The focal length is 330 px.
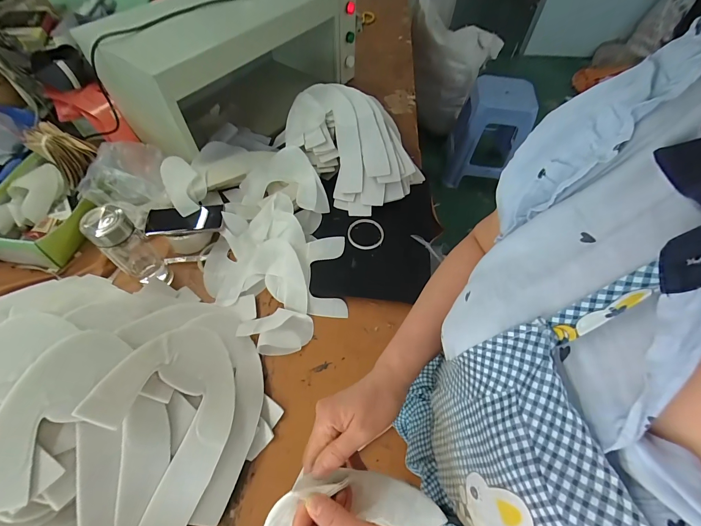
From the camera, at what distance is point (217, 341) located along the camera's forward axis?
0.588m

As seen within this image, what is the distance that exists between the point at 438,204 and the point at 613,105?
1.532 metres

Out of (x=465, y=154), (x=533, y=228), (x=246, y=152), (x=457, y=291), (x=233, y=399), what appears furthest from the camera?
(x=465, y=154)

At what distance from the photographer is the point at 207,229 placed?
2.306 feet

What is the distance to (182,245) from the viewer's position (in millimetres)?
737

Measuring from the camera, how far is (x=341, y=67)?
1068 mm

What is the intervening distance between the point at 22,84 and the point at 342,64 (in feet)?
2.800

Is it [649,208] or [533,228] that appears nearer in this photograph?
[649,208]

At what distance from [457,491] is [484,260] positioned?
198 millimetres

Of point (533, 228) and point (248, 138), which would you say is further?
point (248, 138)

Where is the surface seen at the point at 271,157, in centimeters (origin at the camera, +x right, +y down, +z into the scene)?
(-19.7, -26.3, 83.0)

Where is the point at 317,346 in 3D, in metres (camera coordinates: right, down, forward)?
(-0.064, 0.165, 0.640)

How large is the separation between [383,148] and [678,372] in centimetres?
69.2

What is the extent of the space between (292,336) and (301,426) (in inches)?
6.35

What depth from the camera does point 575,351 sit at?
19.3cm

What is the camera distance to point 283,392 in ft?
1.954

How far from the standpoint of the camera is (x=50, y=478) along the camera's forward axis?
15.50 inches

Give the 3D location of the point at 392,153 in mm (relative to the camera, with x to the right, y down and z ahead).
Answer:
(98, -254, 762)

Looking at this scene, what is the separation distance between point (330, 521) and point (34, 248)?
77.7cm

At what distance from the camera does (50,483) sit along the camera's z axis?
393 mm

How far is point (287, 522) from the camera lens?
0.968 ft

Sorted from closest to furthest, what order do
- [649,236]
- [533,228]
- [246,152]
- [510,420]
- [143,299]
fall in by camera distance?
[649,236]
[510,420]
[533,228]
[143,299]
[246,152]

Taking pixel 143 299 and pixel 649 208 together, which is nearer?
pixel 649 208
